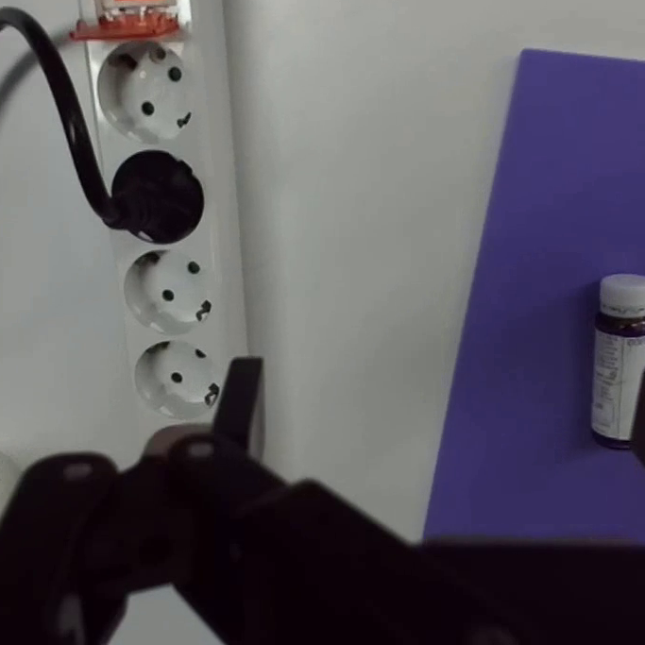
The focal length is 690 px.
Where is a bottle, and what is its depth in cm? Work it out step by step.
Location: (624, 325)
Endpoints: (620, 449), (627, 274)
Size in the image = sqrt((627 - 620)**2 + (449 - 274)**2) = 175 px
Physical size ~ 8.3 cm
Depth = focal length * physical size / size in the image = 690 * 8.3 / 175 = 32.7 cm
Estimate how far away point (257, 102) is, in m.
0.314
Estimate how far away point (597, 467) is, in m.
0.348
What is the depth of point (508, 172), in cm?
30.9
